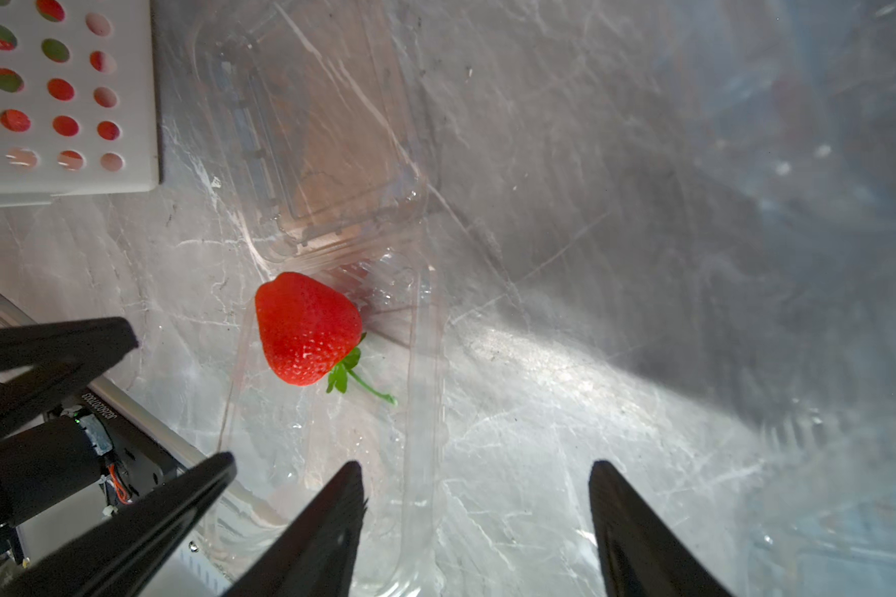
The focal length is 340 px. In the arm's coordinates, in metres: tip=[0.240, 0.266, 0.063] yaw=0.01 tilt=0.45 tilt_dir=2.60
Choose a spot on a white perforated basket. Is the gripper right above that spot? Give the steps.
White perforated basket: at (76, 35)
Spot straight below the gripper: (527, 390)
Offset right in the picture ≈ -0.215 m
Offset up in the picture ≈ 0.141 m
Picture right, in the arm's axes = (cos(yaw), sin(yaw)) = (cos(0.01), sin(0.01)) = (1.000, 0.010)
Picture up, in the arm's axes = (-sin(yaw), cos(yaw)) = (-0.010, 1.000)
Move = offset right × picture right + offset up × picture up = -0.215 × (1.000, 0.010) + 0.141 × (-0.010, 1.000) = (-0.216, 0.139) m
Target = tip + move = (0.240, 0.266) + (-0.216, 0.139) = (0.024, 0.405) m
Length of the move = √((-0.216)² + 0.139²) = 0.257 m
Lined up (within 0.02 m)? 0.257 ≥ 0.02, so no
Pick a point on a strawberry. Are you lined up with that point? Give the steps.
Strawberry: at (309, 323)
Spot straight below the gripper: (527, 390)
Offset right in the picture ≈ -0.083 m
Offset up in the picture ≈ 0.026 m
Picture right, in the arm's axes = (cos(yaw), sin(yaw)) = (cos(0.01), sin(0.01)) = (1.000, 0.010)
Picture up, in the arm's axes = (-sin(yaw), cos(yaw)) = (-0.010, 1.000)
Move = offset right × picture right + offset up × picture up = -0.083 × (1.000, 0.010) + 0.026 × (-0.010, 1.000) = (-0.083, 0.025) m
Target = tip + move = (0.240, 0.266) + (-0.083, 0.025) = (0.157, 0.291) m
Length of the move = √((-0.083)² + 0.025²) = 0.087 m
Lined up (within 0.02 m)? 0.087 ≥ 0.02, so no
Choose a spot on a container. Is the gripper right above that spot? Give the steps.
Container: at (296, 65)
Spot straight below the gripper: (527, 390)
Offset right in the picture ≈ -0.108 m
Offset up in the picture ≈ 0.125 m
Picture right, in the arm's axes = (cos(yaw), sin(yaw)) = (cos(0.01), sin(0.01)) = (1.000, 0.010)
Picture up, in the arm's axes = (-sin(yaw), cos(yaw)) = (-0.010, 1.000)
Move = offset right × picture right + offset up × picture up = -0.108 × (1.000, 0.010) + 0.125 × (-0.010, 1.000) = (-0.109, 0.124) m
Target = tip + move = (0.240, 0.266) + (-0.109, 0.124) = (0.131, 0.390) m
Length of the move = √((-0.109)² + 0.124²) = 0.165 m
Lined up (within 0.02 m)? 0.165 ≥ 0.02, so no
